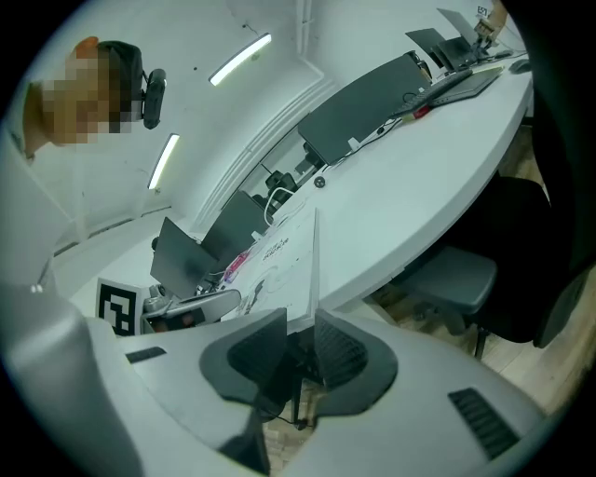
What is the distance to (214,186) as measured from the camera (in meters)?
2.981

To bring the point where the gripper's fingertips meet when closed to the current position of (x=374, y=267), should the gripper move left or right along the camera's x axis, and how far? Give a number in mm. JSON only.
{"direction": "right", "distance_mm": 72}

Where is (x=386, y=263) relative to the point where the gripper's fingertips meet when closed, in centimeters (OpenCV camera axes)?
(8.1, -3.3, 0.3)

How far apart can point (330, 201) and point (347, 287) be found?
0.239 meters

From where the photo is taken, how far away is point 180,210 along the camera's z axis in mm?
3327

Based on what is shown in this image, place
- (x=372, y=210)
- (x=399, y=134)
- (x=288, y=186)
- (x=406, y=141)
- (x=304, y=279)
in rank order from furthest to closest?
(x=288, y=186)
(x=399, y=134)
(x=406, y=141)
(x=372, y=210)
(x=304, y=279)

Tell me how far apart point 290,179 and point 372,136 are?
1924 mm

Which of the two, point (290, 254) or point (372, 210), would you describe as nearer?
point (372, 210)

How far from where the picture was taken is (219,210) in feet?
12.461

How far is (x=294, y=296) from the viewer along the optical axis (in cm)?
14.0

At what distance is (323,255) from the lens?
0.590 ft

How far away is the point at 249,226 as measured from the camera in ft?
2.335

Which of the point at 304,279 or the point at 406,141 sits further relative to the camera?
the point at 406,141

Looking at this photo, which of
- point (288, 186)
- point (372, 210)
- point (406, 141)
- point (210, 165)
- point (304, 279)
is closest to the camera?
point (304, 279)

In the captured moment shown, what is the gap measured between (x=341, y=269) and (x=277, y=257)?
6.98 inches

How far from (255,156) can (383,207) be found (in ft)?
12.350

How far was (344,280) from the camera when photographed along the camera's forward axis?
12.5 centimetres

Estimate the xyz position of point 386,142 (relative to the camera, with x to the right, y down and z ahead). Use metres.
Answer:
(0.250, -0.281, 0.319)

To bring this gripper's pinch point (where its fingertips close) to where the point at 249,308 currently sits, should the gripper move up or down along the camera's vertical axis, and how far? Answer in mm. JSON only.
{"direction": "down", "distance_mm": 59}

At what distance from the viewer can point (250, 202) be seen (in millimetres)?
659

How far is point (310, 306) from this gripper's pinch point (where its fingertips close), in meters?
0.027

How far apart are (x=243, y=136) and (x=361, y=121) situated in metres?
3.208

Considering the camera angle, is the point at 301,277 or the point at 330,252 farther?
the point at 330,252

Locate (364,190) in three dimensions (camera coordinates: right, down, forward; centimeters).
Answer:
(11.1, -8.5, 22.2)

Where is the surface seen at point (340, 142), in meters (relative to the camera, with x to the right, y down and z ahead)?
(0.176, -0.428, 0.532)

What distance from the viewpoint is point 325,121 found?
1.612 feet

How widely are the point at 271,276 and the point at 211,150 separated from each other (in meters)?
3.885
